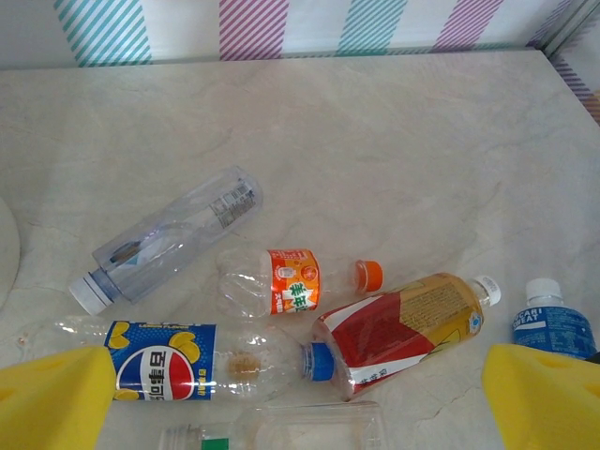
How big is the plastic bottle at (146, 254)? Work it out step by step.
Real size: about 17.8 cm
Endpoints: (79, 300), (256, 182)
Size in the image = sqrt((256 - 79)^2 + (300 - 182)^2) = 213 px
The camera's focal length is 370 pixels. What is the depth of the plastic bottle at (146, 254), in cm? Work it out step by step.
Depth = focal length * real size / size in the image = 370 * 17.8 / 213 = 30.9 cm
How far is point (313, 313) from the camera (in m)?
0.347
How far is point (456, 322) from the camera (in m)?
0.308
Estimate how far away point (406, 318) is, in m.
0.300
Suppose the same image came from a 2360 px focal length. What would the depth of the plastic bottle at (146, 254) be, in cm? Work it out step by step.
Depth = focal length * real size / size in the image = 2360 * 17.8 / 213 = 197.2 cm
